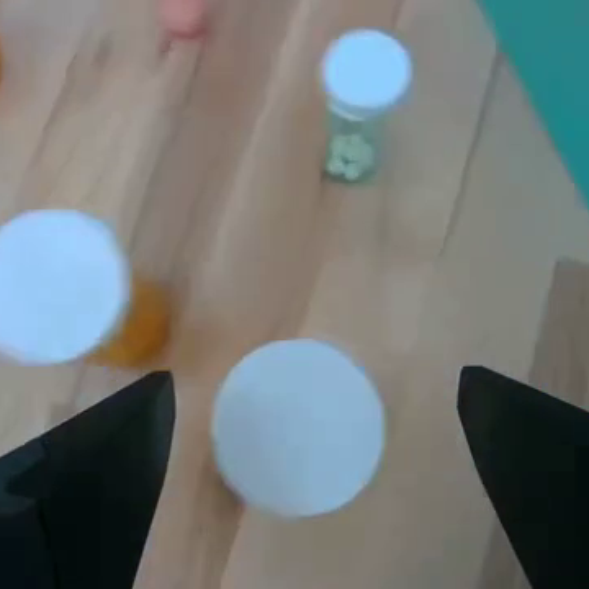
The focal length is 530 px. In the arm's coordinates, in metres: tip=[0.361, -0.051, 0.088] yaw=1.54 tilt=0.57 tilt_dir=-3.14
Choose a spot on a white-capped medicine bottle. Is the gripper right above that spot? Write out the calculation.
White-capped medicine bottle: at (298, 424)
Spot straight below the gripper: (307, 398)
Offset right in the picture ≈ -0.002 m
Offset up in the picture ≈ -0.007 m
Picture right, in the arm's axes = (cos(yaw), sin(yaw)) = (cos(1.54), sin(1.54)) = (0.031, 1.000)
Picture up, in the arm's axes = (-sin(yaw), cos(yaw)) = (-1.000, 0.031)
Move = offset right × picture right + offset up × picture up = -0.002 × (0.031, 1.000) + (-0.007) × (-1.000, 0.031) = (0.007, -0.002) m
New position = tip + move = (0.361, -0.051) + (0.007, -0.002) = (0.368, -0.053) m
Distance to move = √(0.007² + (-0.002)²) = 0.007 m
Lined up (within 0.02 m)? 0.007 < 0.02, so yes
